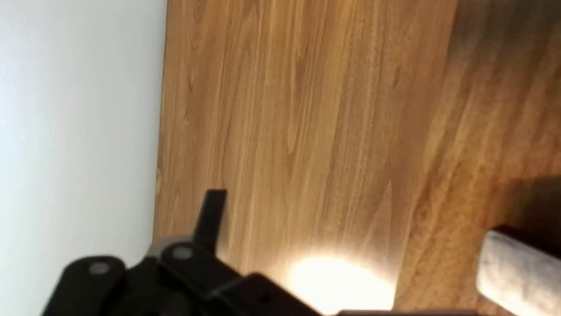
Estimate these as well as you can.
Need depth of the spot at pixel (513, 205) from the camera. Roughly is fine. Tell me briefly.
About 14 cm from the camera.
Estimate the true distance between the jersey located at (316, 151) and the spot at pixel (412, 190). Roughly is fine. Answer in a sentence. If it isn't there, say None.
None
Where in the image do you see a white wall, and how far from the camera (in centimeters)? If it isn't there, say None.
(44, 133), 72 cm
